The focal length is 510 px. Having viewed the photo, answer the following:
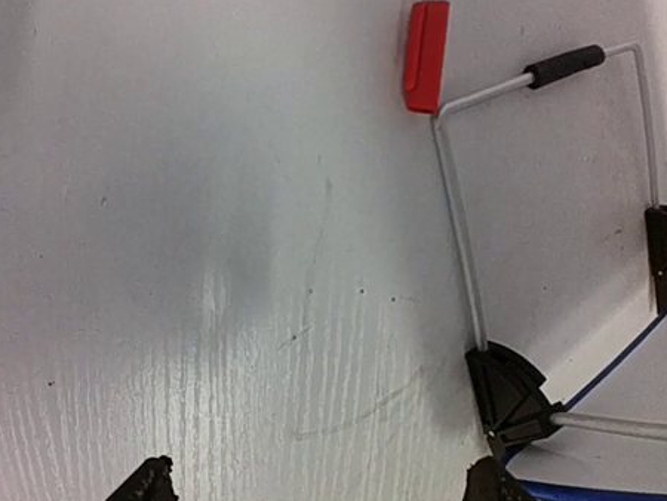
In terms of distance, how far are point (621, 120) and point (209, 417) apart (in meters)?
0.247

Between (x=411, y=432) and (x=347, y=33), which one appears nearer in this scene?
(x=347, y=33)

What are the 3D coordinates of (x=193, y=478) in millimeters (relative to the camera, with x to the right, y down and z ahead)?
(-47, 78, 156)

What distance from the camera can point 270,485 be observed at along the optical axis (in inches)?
6.68

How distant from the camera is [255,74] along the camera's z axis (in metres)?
0.146

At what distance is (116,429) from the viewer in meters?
0.142

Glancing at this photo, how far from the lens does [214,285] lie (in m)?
0.150

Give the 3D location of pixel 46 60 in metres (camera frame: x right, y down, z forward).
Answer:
(-0.080, -0.052, 0.118)

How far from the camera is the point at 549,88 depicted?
0.206 m

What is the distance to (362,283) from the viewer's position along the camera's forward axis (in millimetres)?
174

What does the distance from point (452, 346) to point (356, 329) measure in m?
0.047

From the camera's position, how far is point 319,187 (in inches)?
6.35

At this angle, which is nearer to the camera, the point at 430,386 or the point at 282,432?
the point at 282,432

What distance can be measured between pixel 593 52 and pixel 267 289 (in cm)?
18.5

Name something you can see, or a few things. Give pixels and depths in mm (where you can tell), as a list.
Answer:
- wire stand (457, 220)
- red cap (426, 57): 160 mm

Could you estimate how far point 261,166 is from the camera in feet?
0.497

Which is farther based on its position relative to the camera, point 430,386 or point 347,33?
point 430,386

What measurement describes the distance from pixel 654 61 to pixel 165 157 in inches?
11.24
